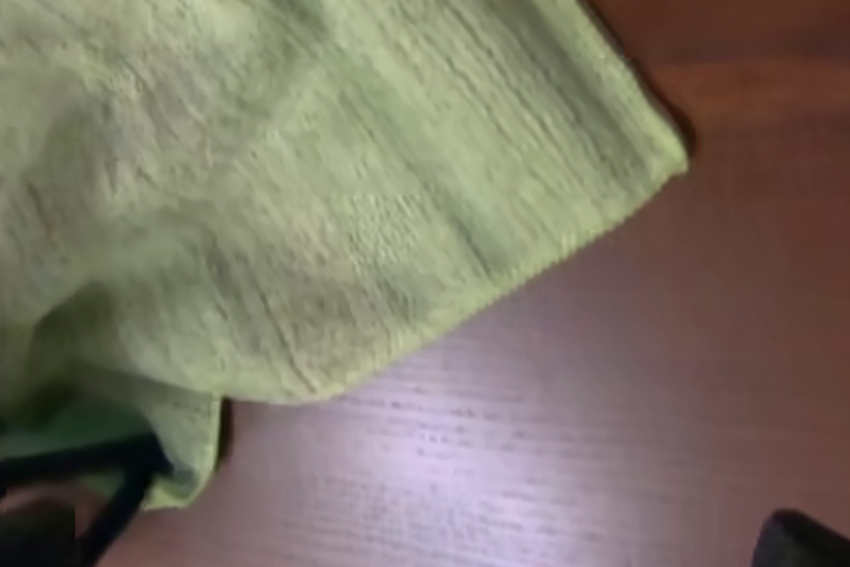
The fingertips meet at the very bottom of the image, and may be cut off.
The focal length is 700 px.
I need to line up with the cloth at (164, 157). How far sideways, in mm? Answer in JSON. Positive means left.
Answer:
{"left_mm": 82}
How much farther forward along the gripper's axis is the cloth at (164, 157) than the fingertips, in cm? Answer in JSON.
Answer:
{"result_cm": 15.3}
